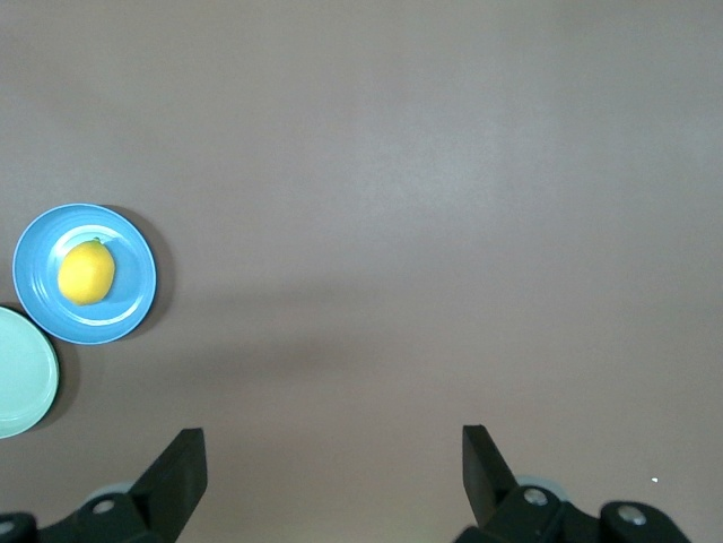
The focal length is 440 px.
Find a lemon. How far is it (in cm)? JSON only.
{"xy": [86, 273], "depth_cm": 56.3}
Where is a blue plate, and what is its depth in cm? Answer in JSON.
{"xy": [130, 296], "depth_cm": 62.1}
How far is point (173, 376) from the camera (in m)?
0.644
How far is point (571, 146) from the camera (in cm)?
60.4
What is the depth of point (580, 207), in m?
0.614
